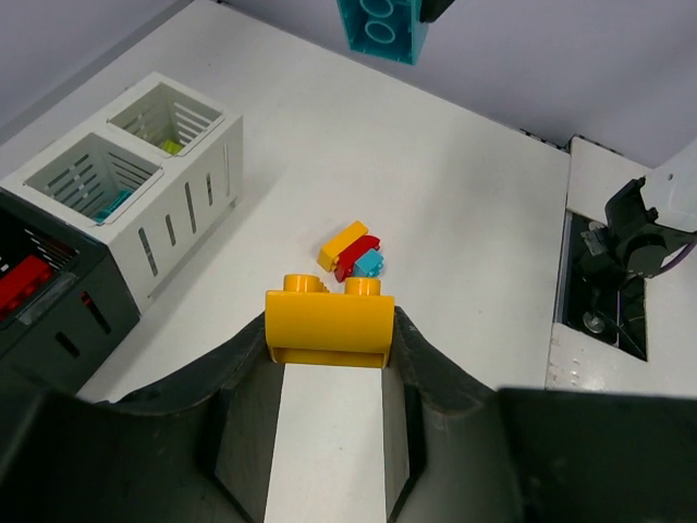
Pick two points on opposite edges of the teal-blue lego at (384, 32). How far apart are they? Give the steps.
Actual size ≈ 3.4 cm
Opposite edges: (345, 32), (426, 32)
Size in pixels = 426 − 345 = 81 px
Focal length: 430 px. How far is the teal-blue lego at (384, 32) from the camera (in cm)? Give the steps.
Depth = focal length × actual size ÷ size in pixels = 430 × 3.4 ÷ 81 = 18.0 cm
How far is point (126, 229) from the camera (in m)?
0.335
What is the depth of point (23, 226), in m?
0.328
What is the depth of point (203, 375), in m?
0.086
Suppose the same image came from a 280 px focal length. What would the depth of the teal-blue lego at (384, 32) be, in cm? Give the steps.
Depth = focal length × actual size ÷ size in pixels = 280 × 3.4 ÷ 81 = 11.8 cm
